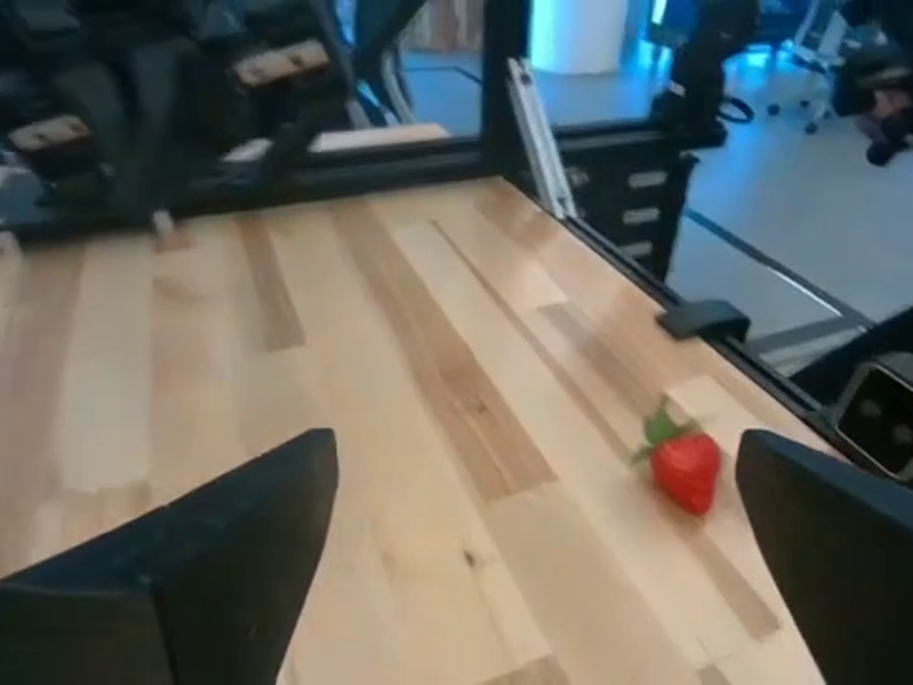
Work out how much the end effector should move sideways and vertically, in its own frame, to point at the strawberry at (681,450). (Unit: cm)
7.3 cm right, then 8.1 cm down

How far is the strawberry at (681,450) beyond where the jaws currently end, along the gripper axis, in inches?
5.7 in

